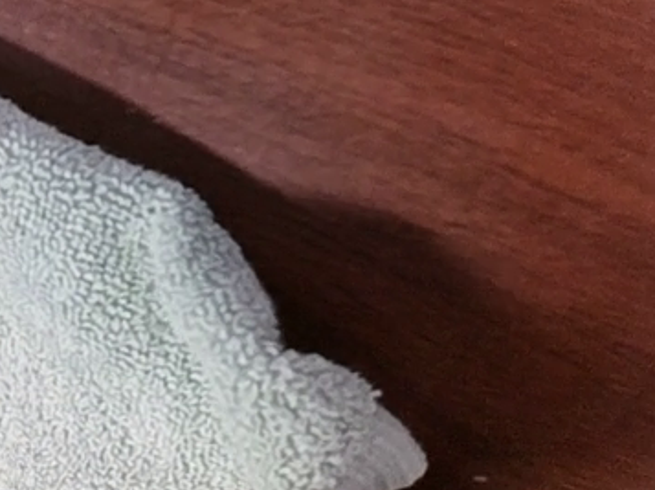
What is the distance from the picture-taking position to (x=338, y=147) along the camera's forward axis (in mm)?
86

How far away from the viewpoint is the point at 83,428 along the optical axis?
10.8cm

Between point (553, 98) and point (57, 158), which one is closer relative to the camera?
point (553, 98)

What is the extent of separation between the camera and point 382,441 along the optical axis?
0.272 feet

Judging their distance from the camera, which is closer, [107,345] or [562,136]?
[562,136]

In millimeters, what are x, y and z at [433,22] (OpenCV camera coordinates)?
(14, -29, 78)

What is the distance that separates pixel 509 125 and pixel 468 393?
0.039 m

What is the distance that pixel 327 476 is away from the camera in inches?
3.06

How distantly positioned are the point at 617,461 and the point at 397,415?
0.115 ft

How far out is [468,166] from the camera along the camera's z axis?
0.081m

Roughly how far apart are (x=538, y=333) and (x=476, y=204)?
20mm

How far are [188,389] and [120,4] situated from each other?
63mm

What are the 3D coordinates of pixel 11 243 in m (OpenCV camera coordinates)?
(-0.057, 0.001, 0.103)

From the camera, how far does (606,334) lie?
8.1cm

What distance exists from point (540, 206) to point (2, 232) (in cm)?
9.0

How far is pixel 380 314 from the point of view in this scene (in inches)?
3.55

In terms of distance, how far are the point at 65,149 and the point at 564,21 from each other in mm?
80

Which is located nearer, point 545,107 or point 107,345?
point 545,107

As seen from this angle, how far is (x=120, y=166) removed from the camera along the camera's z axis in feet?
0.311

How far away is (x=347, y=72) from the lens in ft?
0.273

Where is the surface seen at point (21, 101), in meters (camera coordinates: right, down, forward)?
(-0.056, -0.025, 0.103)
